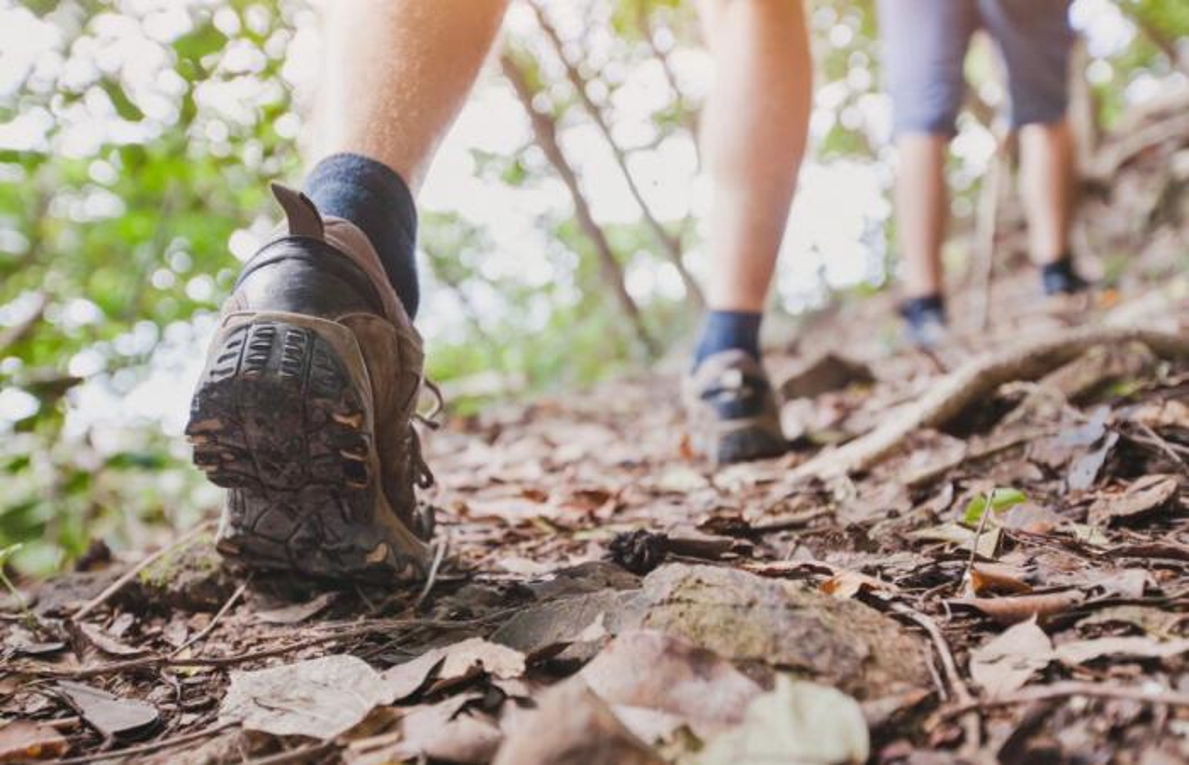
For the brown leaf at 670,680 and the twig at 267,650, which is farther from the camera?
=> twig
Find the true width of the hiking boot at 315,410. [m] No need to be exact. Just the number.
=> 0.12
Hey, how wide's the brown leaf at 670,680? [m] No need to be exact. Just the number.
=> 0.04
Camera-to-tree branch at 578,196 range? [m] No need to be exact. Just the number.
=> 2.14
Let me check the distance from the brown leaf at 670,680 to the dark blue sock at 372,213. [m] No need to be exact. Just the number.
=> 0.32
